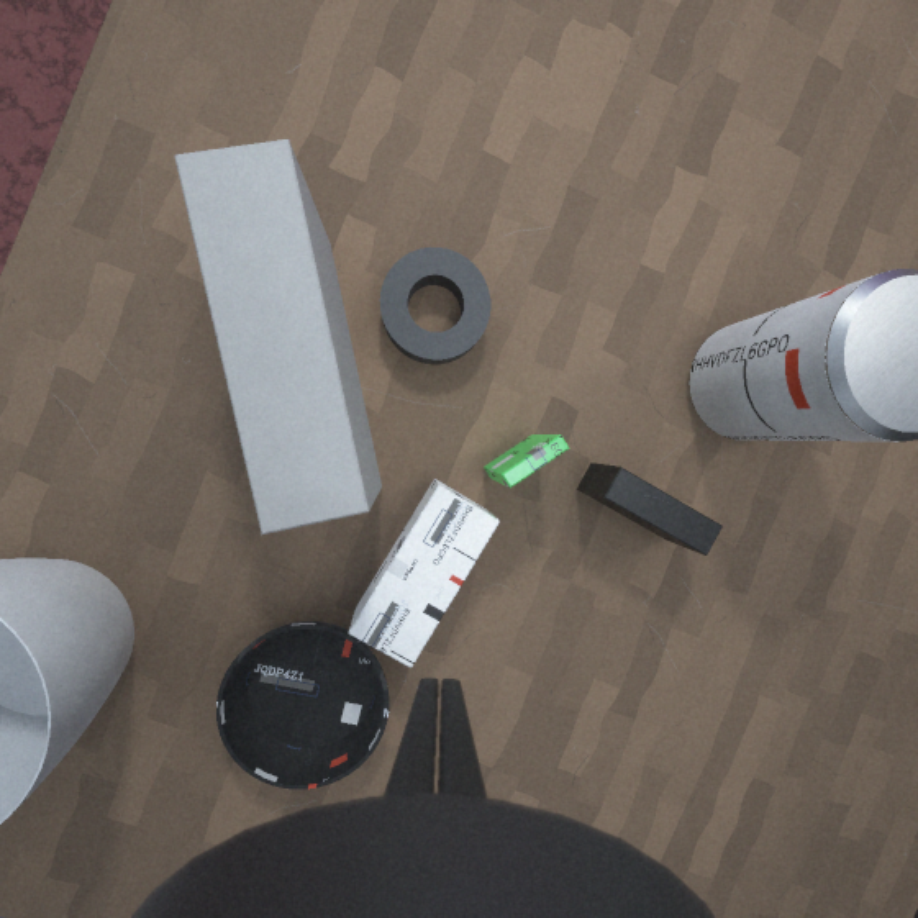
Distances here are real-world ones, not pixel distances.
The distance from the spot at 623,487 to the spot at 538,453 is 5.7 cm.
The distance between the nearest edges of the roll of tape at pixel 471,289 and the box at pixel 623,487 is 10.3 cm.
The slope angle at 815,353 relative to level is 90°.
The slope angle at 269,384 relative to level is 0°.
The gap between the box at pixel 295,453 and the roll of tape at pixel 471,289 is 2.1 cm.
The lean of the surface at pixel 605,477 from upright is 1°.
